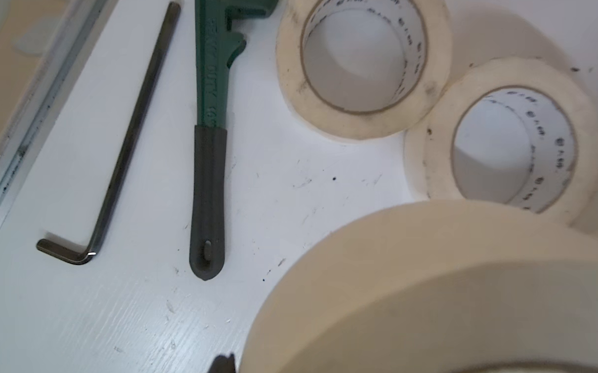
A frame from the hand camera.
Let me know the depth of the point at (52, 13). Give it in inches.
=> About 10.5 in
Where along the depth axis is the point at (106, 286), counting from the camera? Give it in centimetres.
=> About 25.2 cm
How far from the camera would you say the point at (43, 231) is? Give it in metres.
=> About 0.247 m
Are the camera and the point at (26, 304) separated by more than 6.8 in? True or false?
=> True
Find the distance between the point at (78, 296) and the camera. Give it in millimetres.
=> About 251 mm
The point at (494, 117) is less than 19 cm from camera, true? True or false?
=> False
